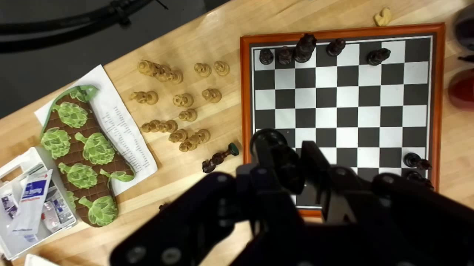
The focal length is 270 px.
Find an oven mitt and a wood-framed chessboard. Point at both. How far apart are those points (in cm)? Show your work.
Oven mitt: pixel (91, 163), depth ≈ 62.4 cm
Wood-framed chessboard: pixel (338, 102), depth ≈ 52.8 cm
Difference in the image plane ≈ 54.7 cm
Depth difference = 62.4 − 52.8 = 9.6 cm
Straight-line distance = √(difference in the image plane² + depth difference²) = √(54.7² + 9.6²) = 55.5 cm
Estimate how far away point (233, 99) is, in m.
0.578
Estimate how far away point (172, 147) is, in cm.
61.1
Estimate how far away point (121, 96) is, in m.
0.619
